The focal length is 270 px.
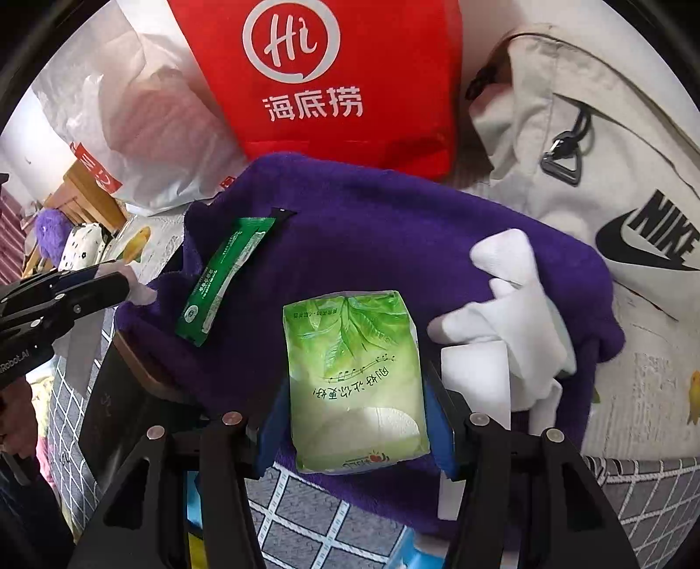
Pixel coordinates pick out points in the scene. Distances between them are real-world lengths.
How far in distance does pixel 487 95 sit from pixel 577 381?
0.750 ft

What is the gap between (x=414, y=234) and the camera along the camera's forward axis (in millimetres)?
205

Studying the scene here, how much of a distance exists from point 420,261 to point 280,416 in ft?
0.484

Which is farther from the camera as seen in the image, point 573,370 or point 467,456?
point 573,370

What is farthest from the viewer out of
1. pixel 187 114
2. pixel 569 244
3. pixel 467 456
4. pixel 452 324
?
pixel 187 114

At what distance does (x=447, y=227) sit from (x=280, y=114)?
0.180 meters

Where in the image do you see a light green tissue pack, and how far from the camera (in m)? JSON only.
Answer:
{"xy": [355, 381], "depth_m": 0.102}

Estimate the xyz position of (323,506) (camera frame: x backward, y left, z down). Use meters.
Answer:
(-0.131, 0.020, 0.131)

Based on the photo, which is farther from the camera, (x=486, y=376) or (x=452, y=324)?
(x=452, y=324)

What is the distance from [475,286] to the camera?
179 mm

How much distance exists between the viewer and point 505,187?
7.29 inches

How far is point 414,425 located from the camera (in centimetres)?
9.4

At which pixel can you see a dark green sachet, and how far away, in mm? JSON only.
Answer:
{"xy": [223, 280], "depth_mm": 204}

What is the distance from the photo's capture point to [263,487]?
140mm

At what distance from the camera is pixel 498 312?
10.9 centimetres

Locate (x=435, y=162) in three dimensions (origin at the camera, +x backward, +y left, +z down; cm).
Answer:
(-20.0, -6.8, -11.5)

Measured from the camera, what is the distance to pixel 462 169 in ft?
0.797

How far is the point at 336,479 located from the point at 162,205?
1.143 feet

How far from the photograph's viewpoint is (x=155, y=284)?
18.6 cm
